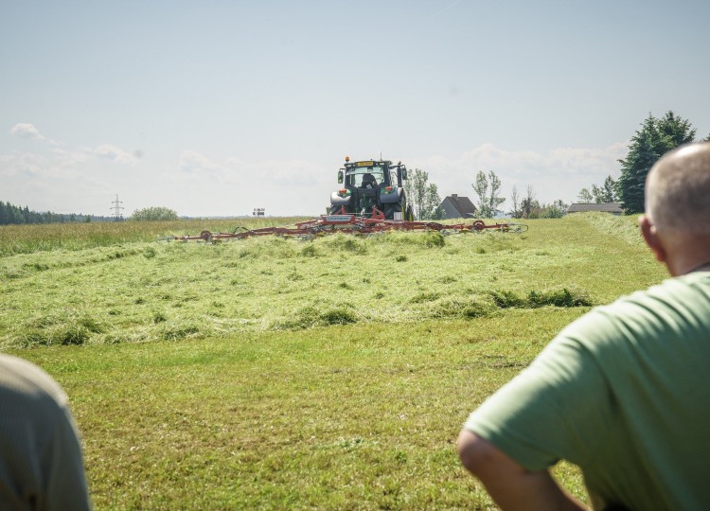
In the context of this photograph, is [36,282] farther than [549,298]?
Yes

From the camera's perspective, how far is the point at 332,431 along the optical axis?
448 cm

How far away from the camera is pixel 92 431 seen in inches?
185

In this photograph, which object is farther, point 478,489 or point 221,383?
point 221,383

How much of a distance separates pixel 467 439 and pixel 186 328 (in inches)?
293

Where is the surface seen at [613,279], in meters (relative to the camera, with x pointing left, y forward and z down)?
(-4.74, 10.93, 0.44)

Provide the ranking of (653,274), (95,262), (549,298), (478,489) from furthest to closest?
(95,262) → (653,274) → (549,298) → (478,489)

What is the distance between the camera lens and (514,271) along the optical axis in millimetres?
12281

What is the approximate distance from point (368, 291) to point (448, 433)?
19.8 feet

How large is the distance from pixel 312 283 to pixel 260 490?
7.79m

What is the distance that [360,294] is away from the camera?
33.3ft

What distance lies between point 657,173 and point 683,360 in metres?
0.43

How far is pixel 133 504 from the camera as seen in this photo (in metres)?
3.55

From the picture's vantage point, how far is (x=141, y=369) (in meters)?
6.52

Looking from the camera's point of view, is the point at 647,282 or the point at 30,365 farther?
the point at 647,282

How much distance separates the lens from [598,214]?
109 feet

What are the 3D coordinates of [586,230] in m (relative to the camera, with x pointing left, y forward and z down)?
(-9.53, 24.61, -1.03)

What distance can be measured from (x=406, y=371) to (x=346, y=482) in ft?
7.48

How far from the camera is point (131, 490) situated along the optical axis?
12.2ft

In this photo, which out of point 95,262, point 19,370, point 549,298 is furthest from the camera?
point 95,262

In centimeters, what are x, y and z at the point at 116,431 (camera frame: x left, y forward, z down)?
(185, 465, 137)

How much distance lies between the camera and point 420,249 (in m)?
16.1

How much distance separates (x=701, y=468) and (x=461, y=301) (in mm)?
7547
